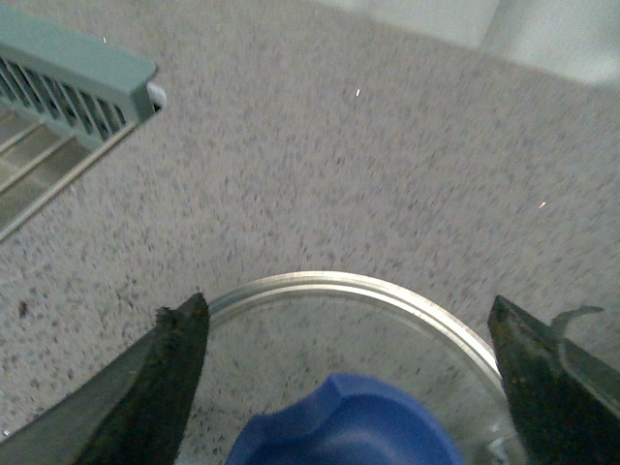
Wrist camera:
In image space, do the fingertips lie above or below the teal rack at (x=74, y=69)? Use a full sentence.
In the camera image, the fingertips are below the teal rack at (x=74, y=69).
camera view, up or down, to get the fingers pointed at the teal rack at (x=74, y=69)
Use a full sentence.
Seen from the hand camera, aiming at the teal rack at (x=74, y=69) calls for a shift up.
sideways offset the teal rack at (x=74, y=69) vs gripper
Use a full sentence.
Seen from the wrist camera, the teal rack at (x=74, y=69) is offset from the fingertips by 172 mm left.
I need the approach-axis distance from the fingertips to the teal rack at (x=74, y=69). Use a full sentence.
Ignoring sideways offset, the teal rack at (x=74, y=69) is ahead of the fingertips along the gripper's pointing direction by 208 mm.
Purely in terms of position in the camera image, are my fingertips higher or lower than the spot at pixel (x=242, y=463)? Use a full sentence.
In the camera image, the fingertips appear higher than the spot at pixel (x=242, y=463).
